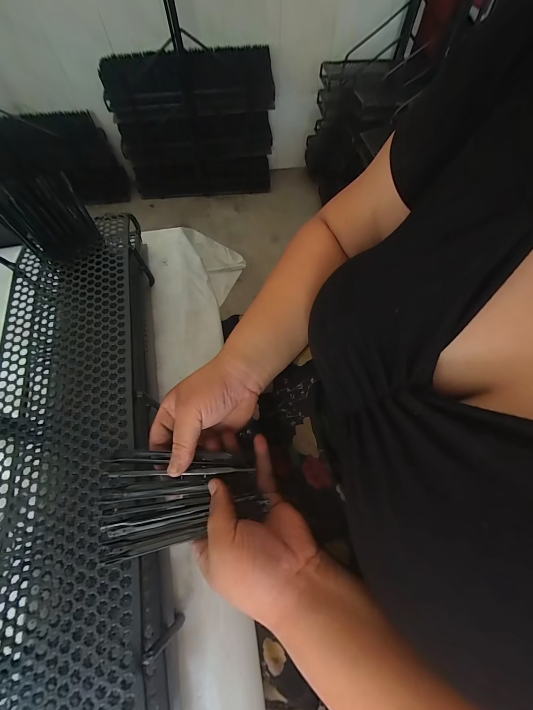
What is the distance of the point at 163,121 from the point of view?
101.1 centimetres

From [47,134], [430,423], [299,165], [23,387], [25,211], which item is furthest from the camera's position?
[299,165]

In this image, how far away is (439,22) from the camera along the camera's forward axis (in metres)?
1.006

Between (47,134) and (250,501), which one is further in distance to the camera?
(47,134)

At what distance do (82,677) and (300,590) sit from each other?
17.1cm

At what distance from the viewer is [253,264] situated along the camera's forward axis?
1129 mm

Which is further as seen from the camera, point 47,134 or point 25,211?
point 47,134

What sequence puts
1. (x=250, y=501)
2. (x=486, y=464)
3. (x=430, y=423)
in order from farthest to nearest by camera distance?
(x=250, y=501) → (x=430, y=423) → (x=486, y=464)

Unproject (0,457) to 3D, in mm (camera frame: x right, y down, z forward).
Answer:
(-252, 97, 268)

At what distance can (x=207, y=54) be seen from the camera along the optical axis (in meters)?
0.974

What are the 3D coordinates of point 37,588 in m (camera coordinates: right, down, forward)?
(-0.182, 0.186, 0.225)

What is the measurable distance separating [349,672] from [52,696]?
0.209 m

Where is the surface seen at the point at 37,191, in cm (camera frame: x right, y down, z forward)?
(-28.1, -20.1, 34.6)

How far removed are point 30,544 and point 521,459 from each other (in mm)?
349

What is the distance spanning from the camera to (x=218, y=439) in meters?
0.285

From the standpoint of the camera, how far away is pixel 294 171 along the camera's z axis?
135.4cm

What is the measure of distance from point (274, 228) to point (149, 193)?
57.5cm

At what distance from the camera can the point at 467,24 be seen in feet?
2.722

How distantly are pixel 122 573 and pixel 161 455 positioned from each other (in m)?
0.094

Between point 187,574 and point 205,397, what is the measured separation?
195 millimetres

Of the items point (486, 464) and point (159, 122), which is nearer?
point (486, 464)

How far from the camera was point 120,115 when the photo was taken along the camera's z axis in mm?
961

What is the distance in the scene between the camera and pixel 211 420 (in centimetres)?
25.9
